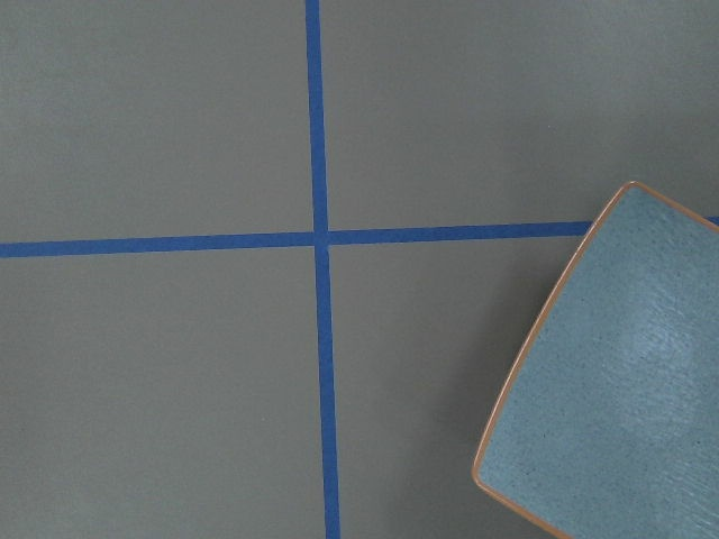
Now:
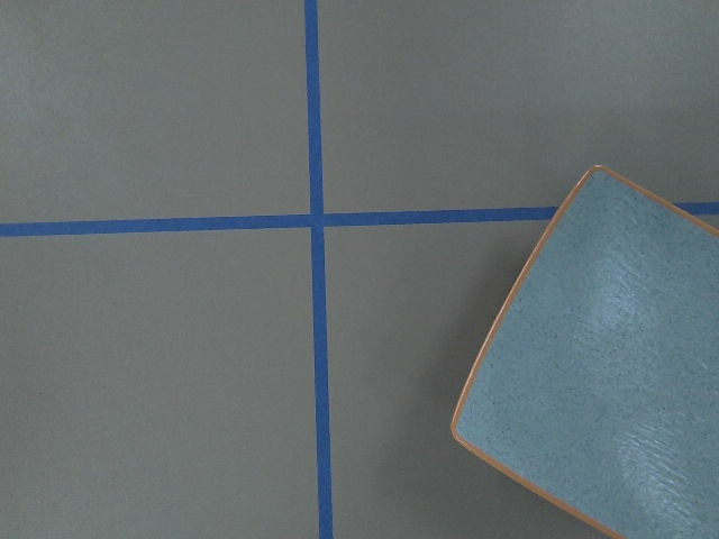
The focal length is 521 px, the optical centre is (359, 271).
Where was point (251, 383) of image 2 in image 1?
[251, 415]
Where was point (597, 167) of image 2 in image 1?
[631, 183]
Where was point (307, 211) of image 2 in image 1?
[310, 229]
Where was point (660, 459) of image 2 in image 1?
[695, 498]
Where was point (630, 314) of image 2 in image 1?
[663, 341]
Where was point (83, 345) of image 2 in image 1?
[69, 376]
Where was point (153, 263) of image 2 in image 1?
[143, 286]
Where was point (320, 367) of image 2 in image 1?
[326, 397]
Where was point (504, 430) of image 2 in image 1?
[530, 472]
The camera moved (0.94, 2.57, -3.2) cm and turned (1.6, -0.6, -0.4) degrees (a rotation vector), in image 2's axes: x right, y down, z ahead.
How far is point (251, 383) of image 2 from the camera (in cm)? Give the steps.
Same point in image 1: (251, 415)
Lens distortion: small
Corrected for the turn = (251, 415) rotated by (-1.6, 0.6, 0.4) degrees = (255, 430)
Parallax in y = 430 - 383 = 47 px
Pixels from centre = 430 - 271 = 159 px
Depth = (focal length × move down - pixels from centre × move ahead) / parallax = (521 × 2.57 - 159 × (-3.2)) / 47 = (1338.97 - (-508.8)) / 47 = 1847.77 / 47 = 39.3 cm
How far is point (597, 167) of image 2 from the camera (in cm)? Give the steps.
Same point in image 1: (631, 183)
Lens distortion: small
Corrected for the turn = (631, 183) rotated by (-1.6, 0.6, 0.4) degrees = (637, 199)
Parallax in x = 637 - 597 = 40 px
Pixels from centre = 637 - 359 = 278 px
Depth = (focal length × move right - pixels from centre × move ahead) / parallax = (521 × 0.94 - 278 × (-3.2)) / 40 = (489.74 - (-889.6)) / 40 = 1379.34 / 40 = 34.5 cm
